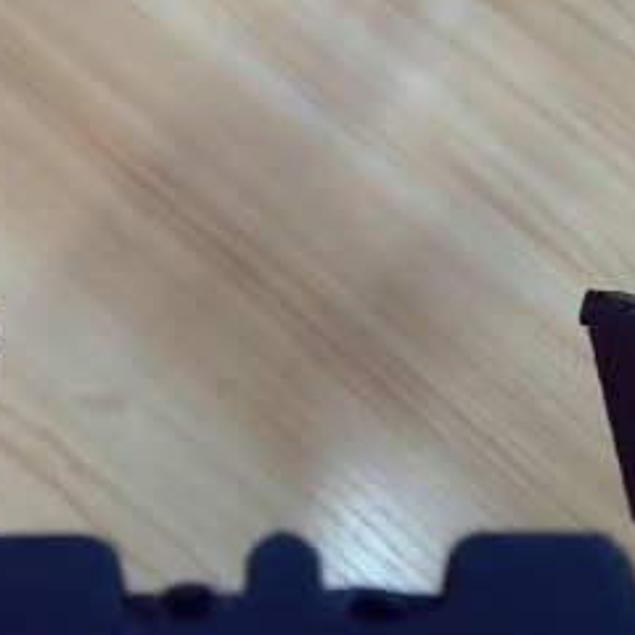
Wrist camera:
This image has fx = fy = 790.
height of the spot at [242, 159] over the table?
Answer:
Its height is 0cm.
